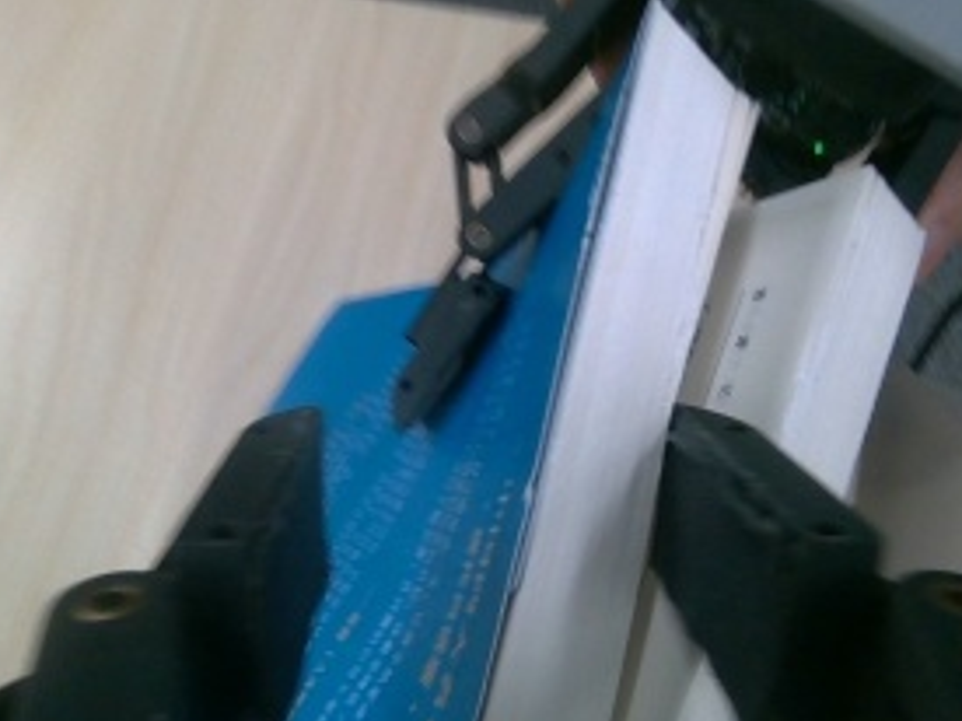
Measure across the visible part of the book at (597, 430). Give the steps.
Physical size ≈ 1.6 cm
Edges: (552, 420), (657, 445)
Size in the image = √((657 - 552)² + (445 - 420)²) = 108 px
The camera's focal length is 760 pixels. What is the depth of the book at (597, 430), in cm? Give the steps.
Depth = focal length × physical size / size in the image = 760 × 1.6 / 108 = 11.3 cm
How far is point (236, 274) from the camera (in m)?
0.356
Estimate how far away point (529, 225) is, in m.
0.163
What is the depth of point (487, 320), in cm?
16.8
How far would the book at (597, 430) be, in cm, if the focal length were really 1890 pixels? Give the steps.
Depth = focal length × physical size / size in the image = 1890 × 1.6 / 108 = 28.0 cm
